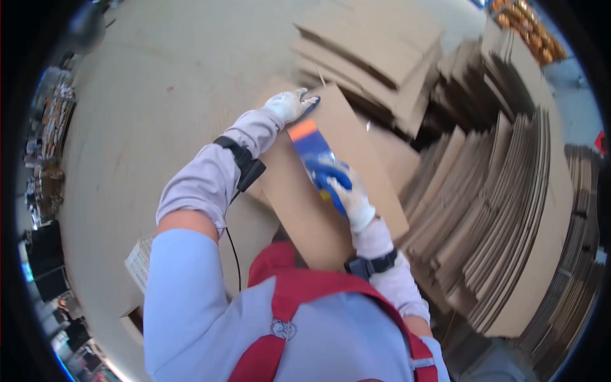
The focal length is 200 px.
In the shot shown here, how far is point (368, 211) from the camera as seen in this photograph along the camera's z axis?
32.8cm

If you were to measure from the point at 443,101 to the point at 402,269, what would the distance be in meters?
0.85

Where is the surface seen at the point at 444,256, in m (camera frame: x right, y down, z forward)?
(0.378, 0.157, 0.461)

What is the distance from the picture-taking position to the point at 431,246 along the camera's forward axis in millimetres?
561

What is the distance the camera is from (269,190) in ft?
1.50

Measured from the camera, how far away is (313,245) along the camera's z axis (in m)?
0.44

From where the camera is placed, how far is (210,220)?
0.23m

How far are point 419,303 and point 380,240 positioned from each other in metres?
0.15

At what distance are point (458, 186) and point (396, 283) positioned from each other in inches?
22.04

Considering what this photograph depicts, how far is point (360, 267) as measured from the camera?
0.33 m

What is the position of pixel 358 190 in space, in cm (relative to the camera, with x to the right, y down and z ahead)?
(7.4, -2.1, 32.6)

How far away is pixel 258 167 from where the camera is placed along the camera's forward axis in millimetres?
357

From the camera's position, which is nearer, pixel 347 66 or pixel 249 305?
pixel 249 305

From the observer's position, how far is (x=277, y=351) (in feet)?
0.42

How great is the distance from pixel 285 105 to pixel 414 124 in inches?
29.31

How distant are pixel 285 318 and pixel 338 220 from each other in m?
0.28

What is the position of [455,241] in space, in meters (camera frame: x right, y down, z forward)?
(0.417, 0.116, 0.459)

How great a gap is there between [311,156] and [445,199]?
2.020ft

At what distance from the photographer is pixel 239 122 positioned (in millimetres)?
304
